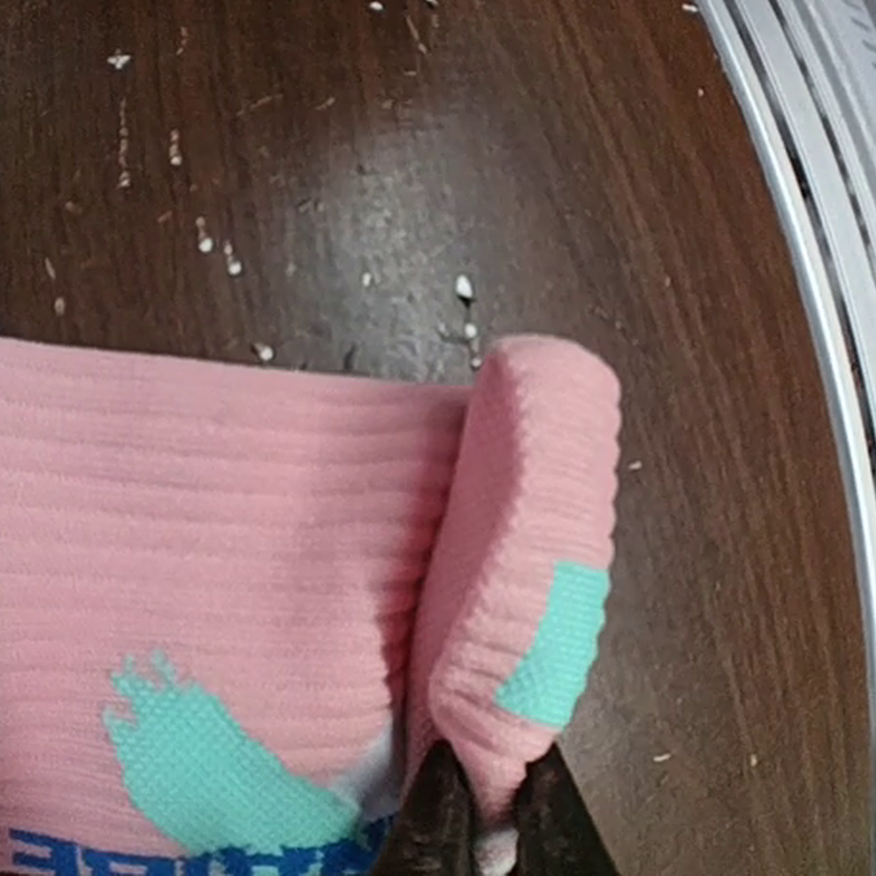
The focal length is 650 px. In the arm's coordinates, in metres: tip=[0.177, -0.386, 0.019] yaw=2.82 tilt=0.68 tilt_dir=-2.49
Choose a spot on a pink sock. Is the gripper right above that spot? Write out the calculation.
Pink sock: at (165, 589)
Where the gripper would land: (459, 741)
Error right in the image: about -0.048 m
Error up in the image: about 0.029 m
Image right, in the arm's axes = (cos(yaw), sin(yaw)) = (cos(2.82), sin(2.82)) = (-0.949, 0.316)
Image up, in the arm's axes = (-sin(yaw), cos(yaw)) = (-0.316, -0.949)
Move = error right * image right + error up * image up = -0.048 * (-0.949, 0.316) + 0.029 * (-0.316, -0.949) = (0.036, -0.043) m
Target = tip + move = (0.177, -0.386) + (0.036, -0.043) = (0.213, -0.429) m
Distance to move = sqrt(0.036^2 + (-0.043)^2) = 0.056 m
Lined up (within 0.02 m)? 0.056 >= 0.02, so no
